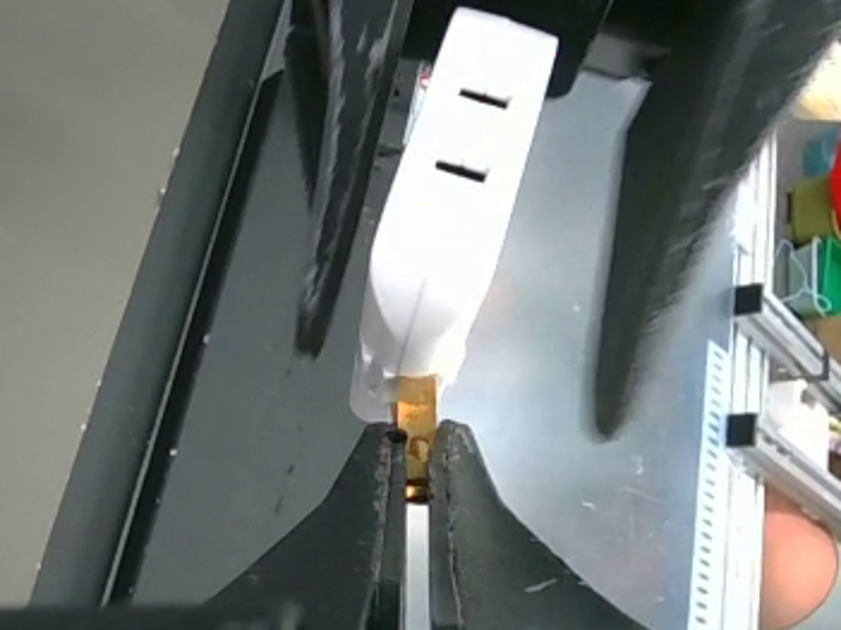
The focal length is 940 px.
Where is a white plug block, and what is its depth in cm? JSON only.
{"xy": [439, 240], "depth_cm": 12.5}
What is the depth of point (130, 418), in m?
0.39
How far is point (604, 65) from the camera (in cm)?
19.6
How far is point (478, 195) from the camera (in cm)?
12.8
